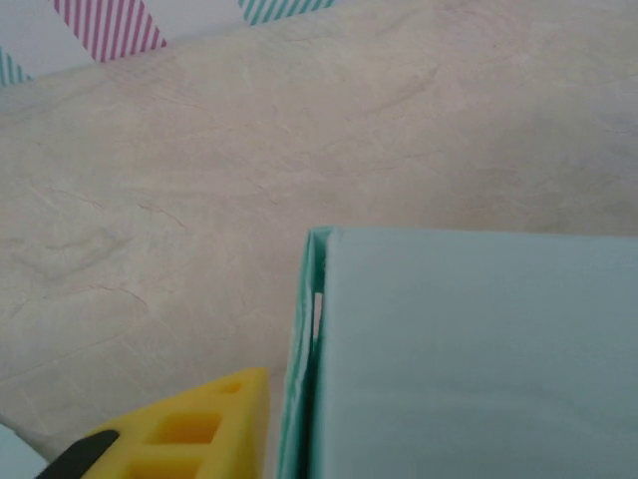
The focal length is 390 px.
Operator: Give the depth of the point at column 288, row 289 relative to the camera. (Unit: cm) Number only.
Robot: 21.1
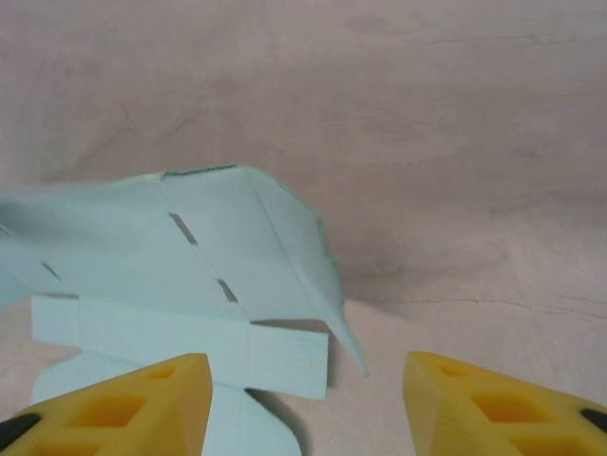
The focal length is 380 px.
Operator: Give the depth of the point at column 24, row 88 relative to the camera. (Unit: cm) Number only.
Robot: 34.5
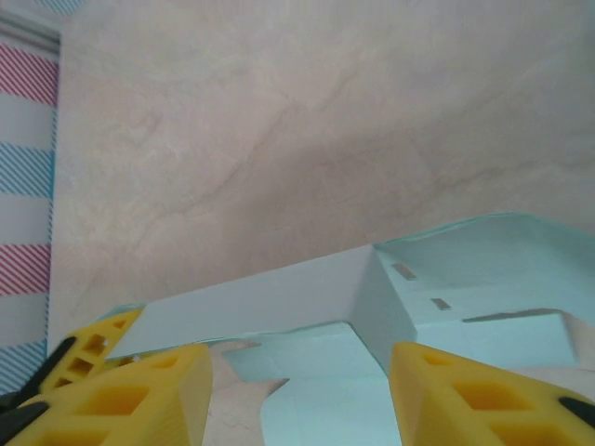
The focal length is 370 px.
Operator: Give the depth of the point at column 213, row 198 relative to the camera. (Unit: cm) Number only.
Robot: 36.7
